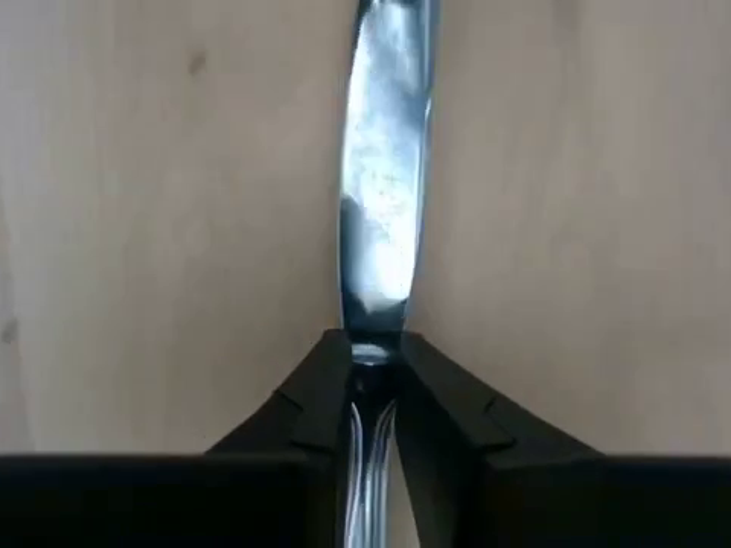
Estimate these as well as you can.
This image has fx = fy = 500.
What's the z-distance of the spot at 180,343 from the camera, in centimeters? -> about 11.0 centimeters
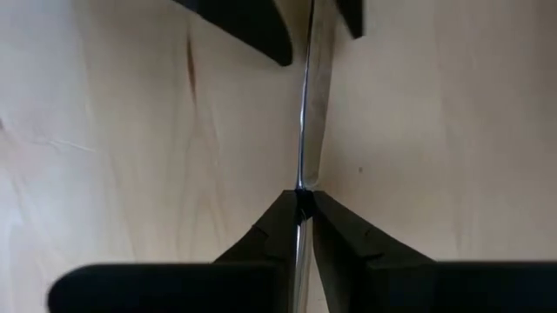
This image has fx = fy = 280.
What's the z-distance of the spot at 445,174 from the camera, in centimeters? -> about 11.6 centimeters
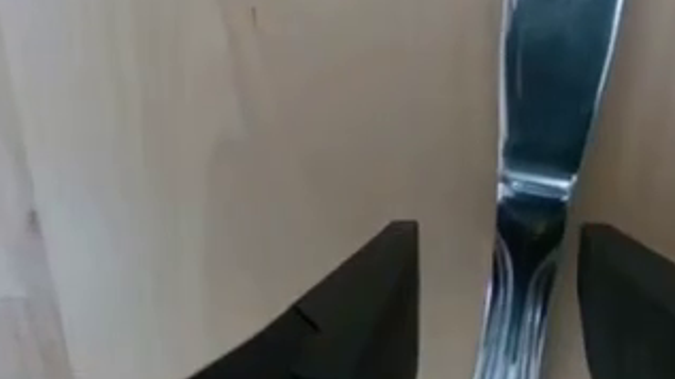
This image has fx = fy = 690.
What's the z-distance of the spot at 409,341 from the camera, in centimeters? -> about 8.8 centimeters
